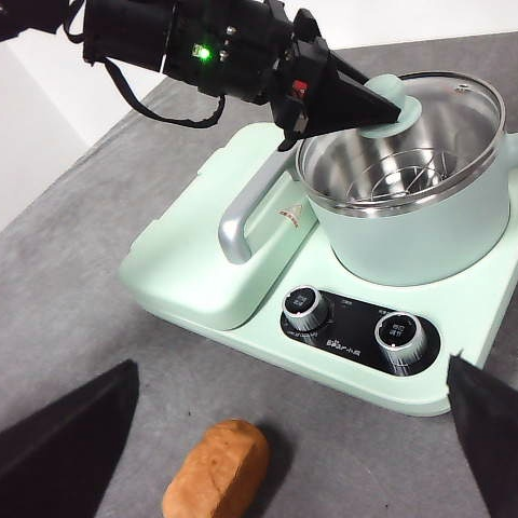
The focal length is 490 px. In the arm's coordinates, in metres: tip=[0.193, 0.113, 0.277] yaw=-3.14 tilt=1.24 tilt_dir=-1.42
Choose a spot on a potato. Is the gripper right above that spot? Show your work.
Potato: pixel (217, 471)
Where the gripper would land: below the image
Error right in the image ≈ -0.145 m
Error up in the image ≈ 0.086 m
Image right, in the arm's axes = (cos(yaw), sin(yaw)) = (cos(-3.14), sin(-3.14)) = (-1.000, -0.002)
Image up, in the arm's axes = (-sin(yaw), cos(yaw)) = (0.002, -1.000)
Move = error right × image right + error up × image up = -0.145 × (-1.000, -0.002) + 0.086 × (0.002, -1.000) = (0.145, -0.086) m
New position = tip + move = (0.193, 0.113) + (0.145, -0.086) = (0.338, 0.027) m
Distance to move = √(0.145² + (-0.086)²) = 0.169 m
Lined up (within 0.02 m)? 0.169 ≥ 0.02, so no
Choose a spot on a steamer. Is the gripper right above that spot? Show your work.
Steamer: pixel (414, 232)
Where the gripper would land: below the image
Error right in the image ≈ 0.034 m
Error up in the image ≈ 0.194 m
Image right, in the arm's axes = (cos(yaw), sin(yaw)) = (cos(-3.14), sin(-3.14)) = (-1.000, -0.002)
Image up, in the arm's axes = (-sin(yaw), cos(yaw)) = (0.002, -1.000)
Move = error right × image right + error up × image up = 0.034 × (-1.000, -0.002) + 0.194 × (0.002, -1.000) = (-0.034, -0.194) m
New position = tip + move = (0.193, 0.113) + (-0.034, -0.194) = (0.159, -0.081) m
Distance to move = √((-0.034)² + (-0.194)²) = 0.197 m
Lined up (within 0.02 m)? 0.197 ≥ 0.02, so no
